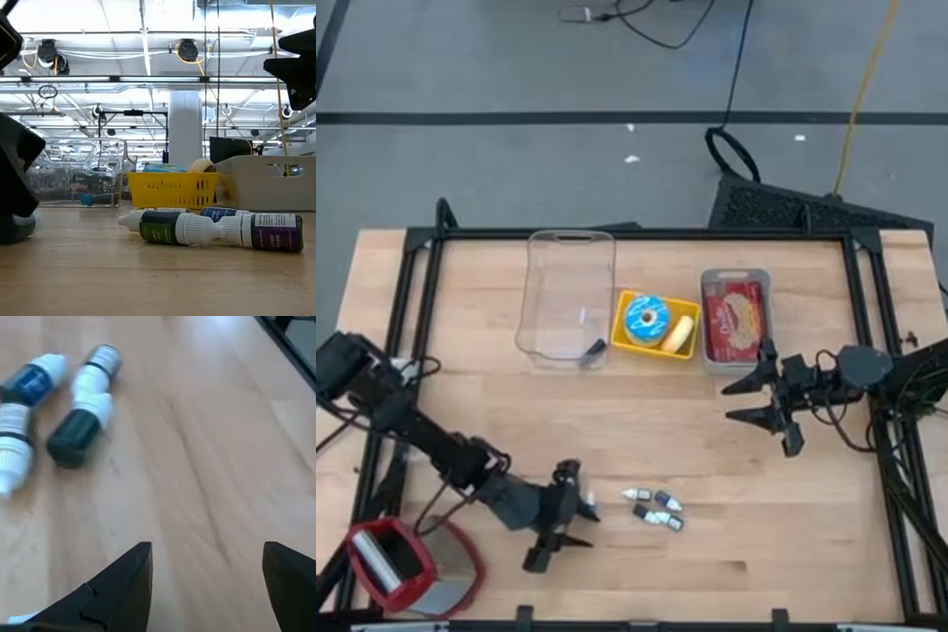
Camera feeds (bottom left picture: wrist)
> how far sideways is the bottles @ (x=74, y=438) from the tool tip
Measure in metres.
0.054 m to the left
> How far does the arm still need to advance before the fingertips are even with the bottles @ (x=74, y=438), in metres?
About 0.039 m
